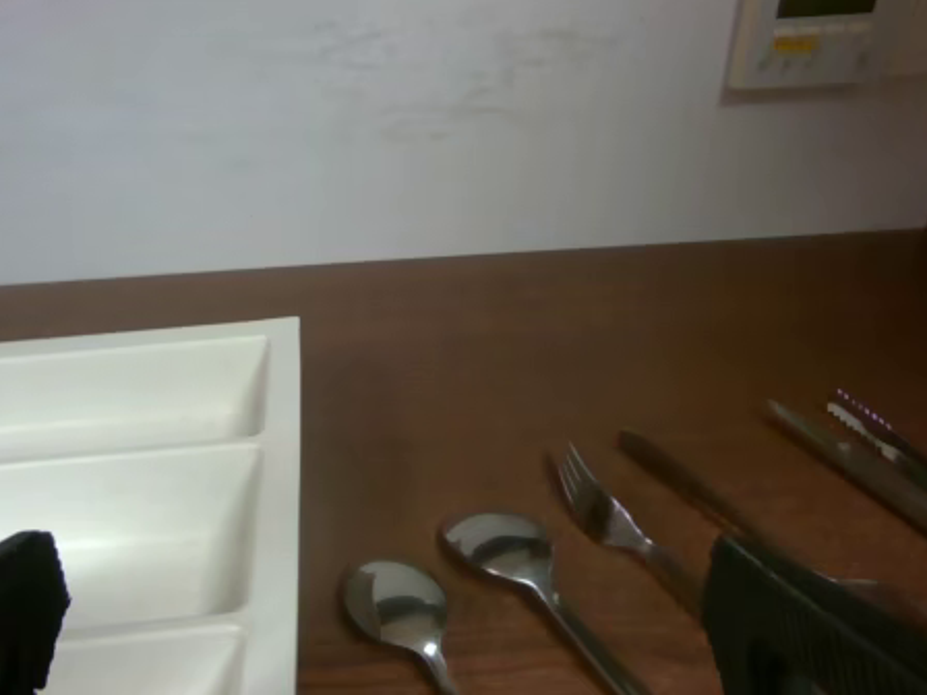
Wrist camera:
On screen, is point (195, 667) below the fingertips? Yes.
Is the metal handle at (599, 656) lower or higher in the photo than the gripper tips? In the photo, the metal handle at (599, 656) appears lower than the gripper tips.
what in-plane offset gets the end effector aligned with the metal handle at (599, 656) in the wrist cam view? Adjust 3.5 inches right and 6.3 inches down.
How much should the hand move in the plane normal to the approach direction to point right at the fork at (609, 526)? It's 4.4 inches right and 6.1 inches down.
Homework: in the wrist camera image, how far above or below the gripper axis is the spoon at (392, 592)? That's 6.4 inches down, gripper frame.
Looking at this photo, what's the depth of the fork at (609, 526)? Roughly 12.7 inches from the viewpoint.
